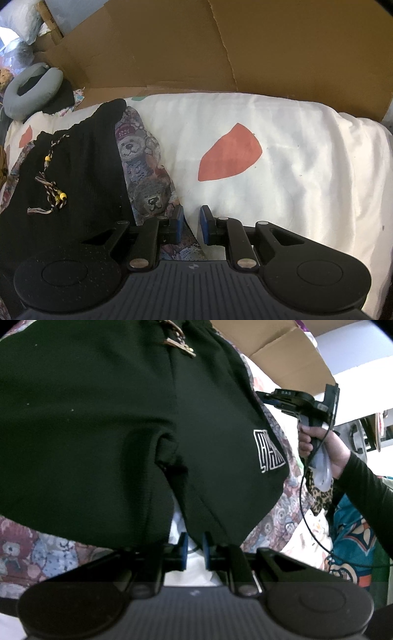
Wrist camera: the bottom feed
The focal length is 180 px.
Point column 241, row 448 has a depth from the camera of 26 centimeters.
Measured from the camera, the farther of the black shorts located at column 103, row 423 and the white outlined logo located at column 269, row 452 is the white outlined logo.
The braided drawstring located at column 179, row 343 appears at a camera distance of 21 centimeters.
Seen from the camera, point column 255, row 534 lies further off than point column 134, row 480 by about 10 centimeters.
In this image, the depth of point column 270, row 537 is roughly 26 centimeters.
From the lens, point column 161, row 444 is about 16 centimeters away.
